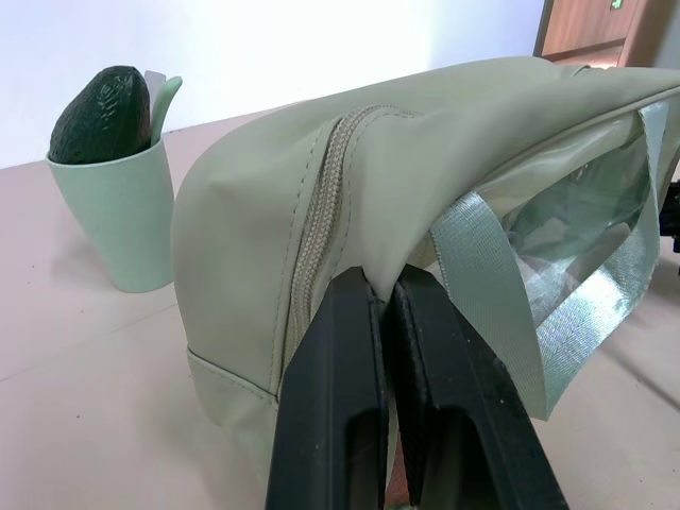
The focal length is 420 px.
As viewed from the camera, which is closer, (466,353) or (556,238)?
(466,353)

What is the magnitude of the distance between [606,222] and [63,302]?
34.6 centimetres

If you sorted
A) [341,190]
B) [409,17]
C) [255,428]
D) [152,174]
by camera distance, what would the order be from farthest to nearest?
[409,17] → [152,174] → [255,428] → [341,190]

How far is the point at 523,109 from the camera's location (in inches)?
4.41

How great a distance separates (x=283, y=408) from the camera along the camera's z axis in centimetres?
6.3

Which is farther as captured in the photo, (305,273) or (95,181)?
(95,181)

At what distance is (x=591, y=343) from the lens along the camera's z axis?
16.4 centimetres

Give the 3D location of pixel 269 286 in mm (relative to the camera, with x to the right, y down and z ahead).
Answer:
(-21, 9, 117)

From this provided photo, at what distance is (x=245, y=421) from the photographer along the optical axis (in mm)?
142

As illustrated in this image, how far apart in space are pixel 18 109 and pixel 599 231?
604 mm

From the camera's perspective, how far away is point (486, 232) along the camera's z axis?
0.11m

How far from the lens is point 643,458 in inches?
7.79

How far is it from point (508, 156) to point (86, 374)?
10.06 inches

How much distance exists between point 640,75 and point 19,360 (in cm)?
34.9

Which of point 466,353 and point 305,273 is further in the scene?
point 305,273

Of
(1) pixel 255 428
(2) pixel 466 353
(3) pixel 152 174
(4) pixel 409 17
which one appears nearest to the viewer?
(2) pixel 466 353

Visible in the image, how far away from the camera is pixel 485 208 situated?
0.345ft

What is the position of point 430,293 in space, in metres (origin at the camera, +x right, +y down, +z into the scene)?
(0.017, 0.007, 0.080)

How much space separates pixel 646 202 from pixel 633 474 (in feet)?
0.41

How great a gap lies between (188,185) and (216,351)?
0.177 ft

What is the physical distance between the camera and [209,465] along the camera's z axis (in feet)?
0.65

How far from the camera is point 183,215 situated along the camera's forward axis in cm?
12.7

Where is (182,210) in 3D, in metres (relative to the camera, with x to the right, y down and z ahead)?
(-0.049, -0.013, 0.127)
